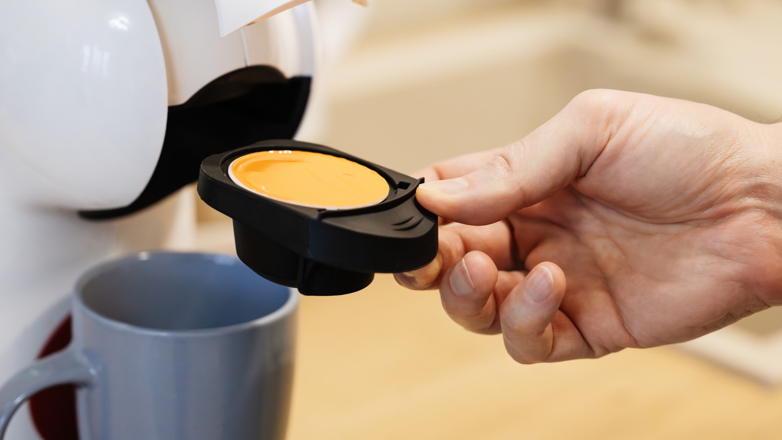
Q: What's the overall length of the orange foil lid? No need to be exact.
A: 2 in
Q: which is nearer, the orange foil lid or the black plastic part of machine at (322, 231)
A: the black plastic part of machine
